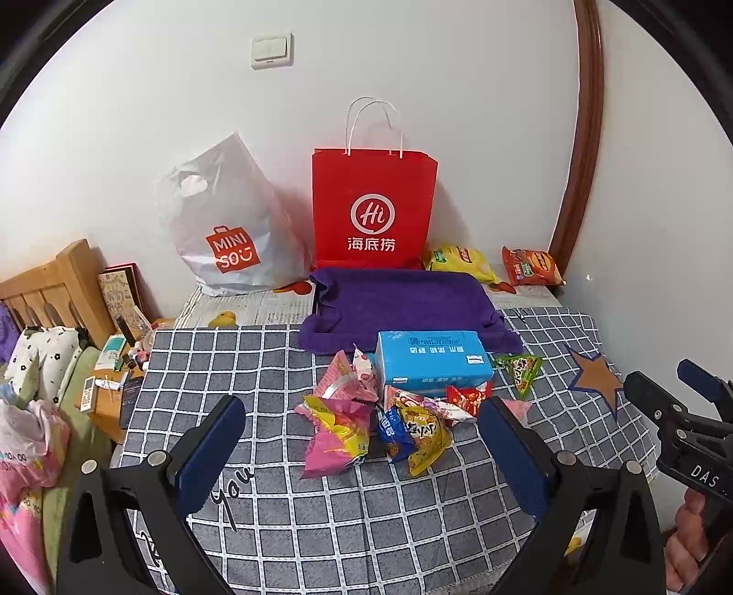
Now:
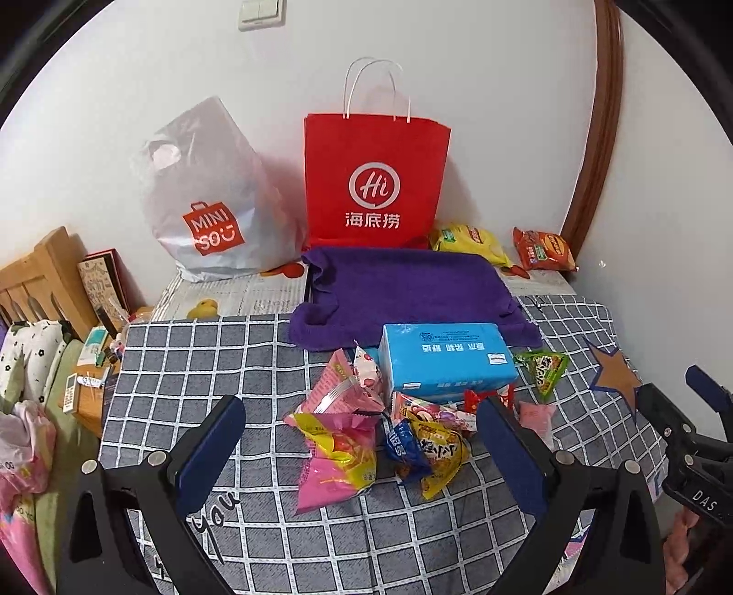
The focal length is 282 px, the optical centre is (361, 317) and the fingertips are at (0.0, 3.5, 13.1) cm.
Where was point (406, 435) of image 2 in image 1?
[394, 419]
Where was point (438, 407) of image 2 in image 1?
[422, 398]
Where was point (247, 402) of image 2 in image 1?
[262, 395]
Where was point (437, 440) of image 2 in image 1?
[419, 422]
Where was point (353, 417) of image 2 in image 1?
[351, 403]
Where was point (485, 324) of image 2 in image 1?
[467, 331]
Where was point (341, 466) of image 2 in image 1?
[340, 437]
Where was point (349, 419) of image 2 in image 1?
[348, 405]
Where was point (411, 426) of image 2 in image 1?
[399, 412]
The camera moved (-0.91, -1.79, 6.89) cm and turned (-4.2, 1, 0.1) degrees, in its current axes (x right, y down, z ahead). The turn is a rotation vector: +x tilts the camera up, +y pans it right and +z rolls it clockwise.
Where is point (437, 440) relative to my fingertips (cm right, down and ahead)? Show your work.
Same point in image 1: (419, 422)
Lens distortion: too large to triangulate
Estimated depth ≈ 23.2 cm
Right of the camera ≈ 6.9 cm
Down from the camera ≈ 11.2 cm
From the fingertips = (right, down, depth) - fingertips = (6.9, 11.2, 23.2) - (0.0, 3.5, 13.1) = (6.9, 7.7, 10.1) cm
Is that point where the fingertips would close? no
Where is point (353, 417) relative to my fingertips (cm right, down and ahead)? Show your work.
Same point in image 1: (351, 403)
Lens distortion: small
Without the rotation = (351, 403) rotated by (4.2, -1, -0.1) degrees = (346, 381)
Parallax in y = 381 - 417 = -36 px
Pixels from centre = 381 - 317 = 64 px
Depth = (focal length · move down - pixels from centre · move ahead) / parallax = (282 · (-1.79) - 64 · 6.89) / (-36) = (-504.78 - 440.96) / (-36) = -945.74 / (-36) = 26.3 cm
Right of the camera ≈ -0.8 cm
Down from the camera ≈ 9.7 cm
From the fingertips = (right, down, depth) - fingertips = (-0.8, 9.7, 26.3) - (0.0, 3.5, 13.1) = (-0.8, 6.2, 13.2) cm
Is that point where the fingertips would close? no
